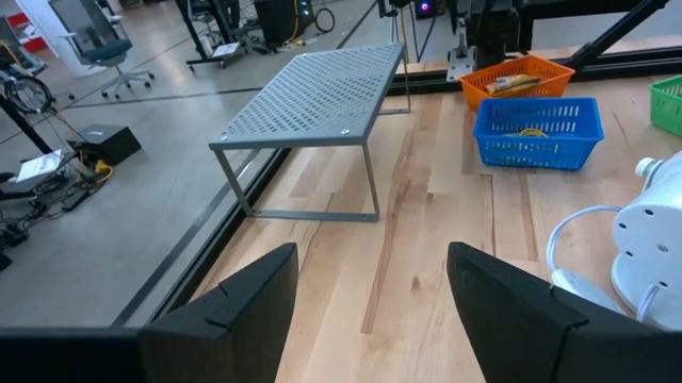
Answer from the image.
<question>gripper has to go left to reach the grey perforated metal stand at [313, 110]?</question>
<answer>yep</answer>
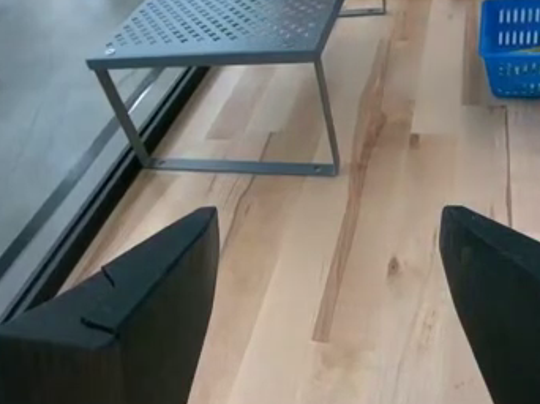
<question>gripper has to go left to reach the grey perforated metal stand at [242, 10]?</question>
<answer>yep</answer>
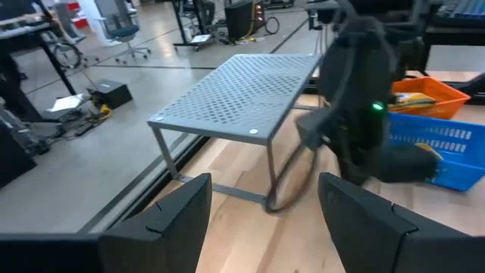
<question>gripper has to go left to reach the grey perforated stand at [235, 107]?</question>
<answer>yep</answer>
